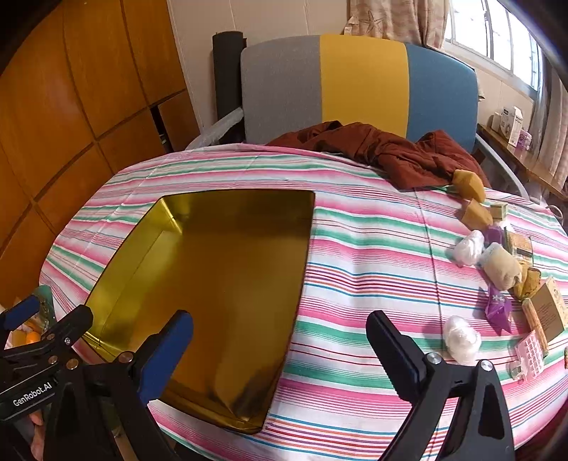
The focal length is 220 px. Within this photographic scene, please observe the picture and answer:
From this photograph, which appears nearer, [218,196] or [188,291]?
[188,291]

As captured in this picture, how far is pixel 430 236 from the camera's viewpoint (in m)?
0.273

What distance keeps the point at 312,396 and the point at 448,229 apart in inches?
12.70

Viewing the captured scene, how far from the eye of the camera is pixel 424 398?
0.044 meters

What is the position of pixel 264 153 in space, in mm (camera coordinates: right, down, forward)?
(-34, -230, 495)

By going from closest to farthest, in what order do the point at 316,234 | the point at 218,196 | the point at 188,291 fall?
the point at 188,291
the point at 316,234
the point at 218,196

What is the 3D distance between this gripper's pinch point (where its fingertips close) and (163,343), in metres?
0.073

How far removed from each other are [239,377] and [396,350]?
17.4cm

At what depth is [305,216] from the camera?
310 mm

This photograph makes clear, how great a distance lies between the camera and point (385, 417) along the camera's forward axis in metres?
0.138

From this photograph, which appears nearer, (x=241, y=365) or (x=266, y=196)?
(x=241, y=365)

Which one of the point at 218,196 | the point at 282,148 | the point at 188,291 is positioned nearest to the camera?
the point at 188,291

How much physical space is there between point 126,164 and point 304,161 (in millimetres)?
917

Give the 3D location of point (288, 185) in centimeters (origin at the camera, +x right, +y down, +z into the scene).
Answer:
(1.7, -11.3, 38.6)

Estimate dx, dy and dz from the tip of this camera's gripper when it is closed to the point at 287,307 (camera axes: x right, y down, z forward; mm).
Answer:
(9, 31, 109)

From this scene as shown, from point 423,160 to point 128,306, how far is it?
59.0 centimetres

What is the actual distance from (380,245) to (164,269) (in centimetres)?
31.3

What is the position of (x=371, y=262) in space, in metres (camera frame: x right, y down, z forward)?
(0.118, 0.019, 0.258)

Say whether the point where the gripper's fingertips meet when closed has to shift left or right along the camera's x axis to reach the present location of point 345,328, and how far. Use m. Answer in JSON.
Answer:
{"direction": "right", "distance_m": 0.068}

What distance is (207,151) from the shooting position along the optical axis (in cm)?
56.5

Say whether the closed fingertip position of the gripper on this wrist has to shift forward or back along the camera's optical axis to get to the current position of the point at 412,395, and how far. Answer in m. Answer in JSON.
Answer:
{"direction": "back", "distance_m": 0.074}

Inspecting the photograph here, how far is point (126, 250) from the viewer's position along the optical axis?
0.285 metres

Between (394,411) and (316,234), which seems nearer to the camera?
(394,411)

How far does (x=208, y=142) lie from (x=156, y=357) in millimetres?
808

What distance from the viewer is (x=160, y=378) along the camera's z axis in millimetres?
69

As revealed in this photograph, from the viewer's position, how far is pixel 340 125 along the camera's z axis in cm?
53.3

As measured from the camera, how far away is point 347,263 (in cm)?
26.6
